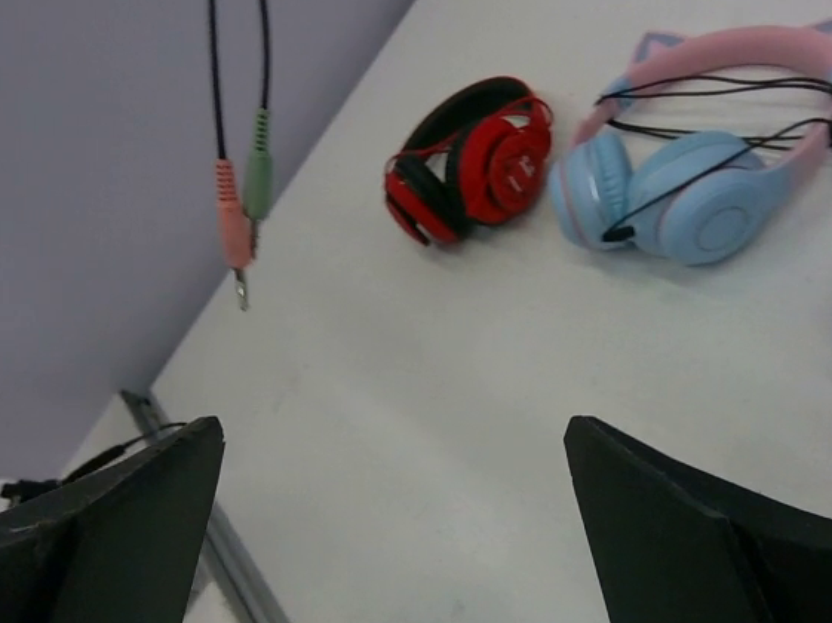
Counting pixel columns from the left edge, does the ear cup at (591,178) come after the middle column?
yes

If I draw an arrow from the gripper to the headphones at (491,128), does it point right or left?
right

